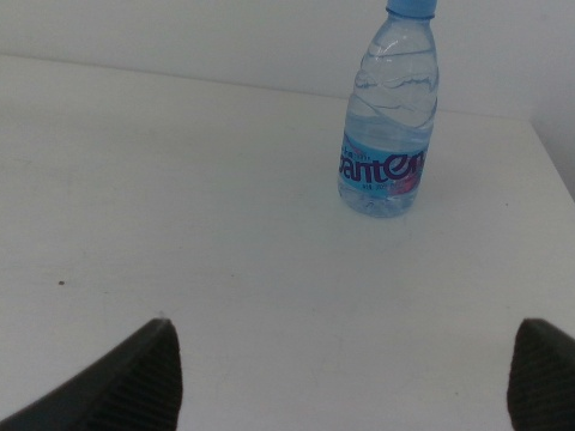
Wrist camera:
depth reading for the surface at (492, 87) ... 60.7 centimeters.
true distance the surface at (169, 256) to the surface at (58, 139) ... 19.3 centimeters.
point-to-point distance the surface at (492, 87)–the surface at (230, 41) ... 29.9 centimeters.
